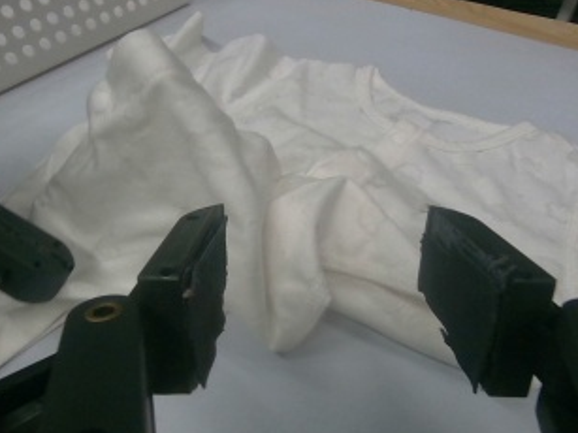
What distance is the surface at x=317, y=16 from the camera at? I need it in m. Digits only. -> 0.401
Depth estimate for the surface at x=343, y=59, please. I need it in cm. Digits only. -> 34.2
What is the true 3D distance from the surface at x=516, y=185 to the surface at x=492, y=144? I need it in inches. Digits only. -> 1.5
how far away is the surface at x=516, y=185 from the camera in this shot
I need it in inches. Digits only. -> 9.2
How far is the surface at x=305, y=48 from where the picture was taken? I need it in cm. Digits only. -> 35.8
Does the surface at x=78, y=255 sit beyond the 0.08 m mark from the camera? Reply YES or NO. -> YES.
